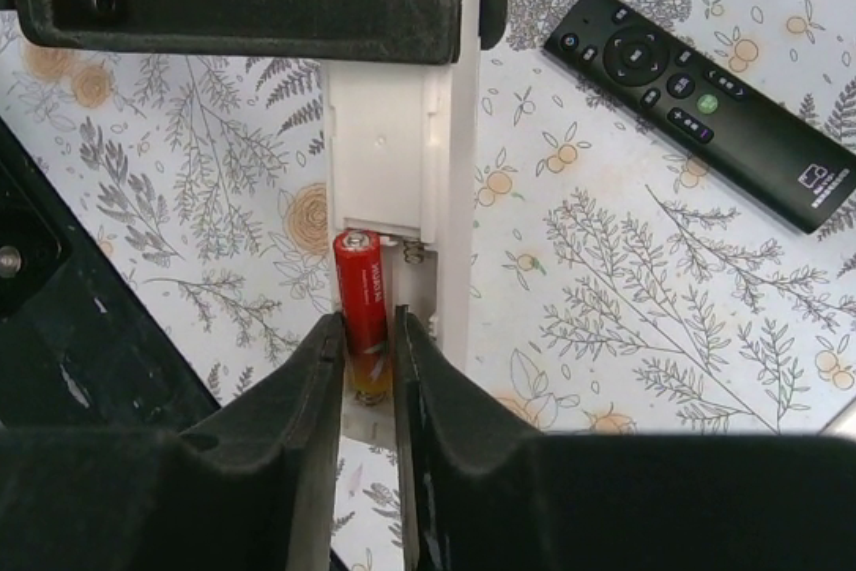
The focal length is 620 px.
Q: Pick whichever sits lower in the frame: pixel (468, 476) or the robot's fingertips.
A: pixel (468, 476)
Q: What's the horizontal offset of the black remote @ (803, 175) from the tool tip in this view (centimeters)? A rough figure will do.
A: right by 19 cm
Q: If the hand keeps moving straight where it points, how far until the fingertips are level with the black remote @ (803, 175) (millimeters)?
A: 119 mm
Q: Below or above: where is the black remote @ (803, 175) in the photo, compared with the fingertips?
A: above
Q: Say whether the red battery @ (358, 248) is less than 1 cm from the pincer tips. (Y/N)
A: N
